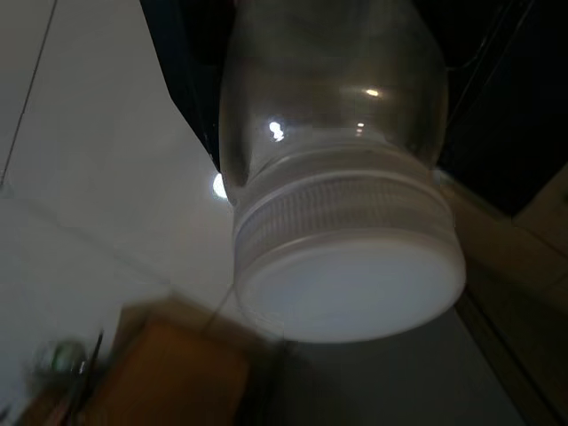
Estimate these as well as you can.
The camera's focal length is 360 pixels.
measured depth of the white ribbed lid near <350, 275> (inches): 2.5
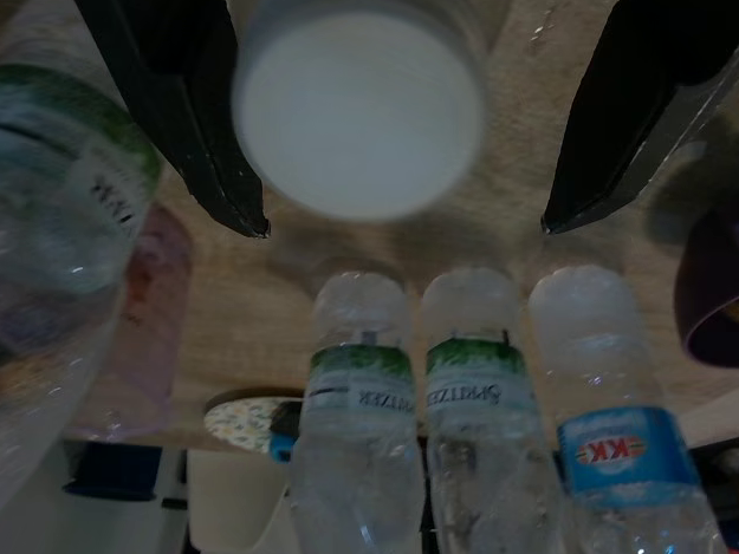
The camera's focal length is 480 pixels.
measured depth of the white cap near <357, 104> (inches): 2.7
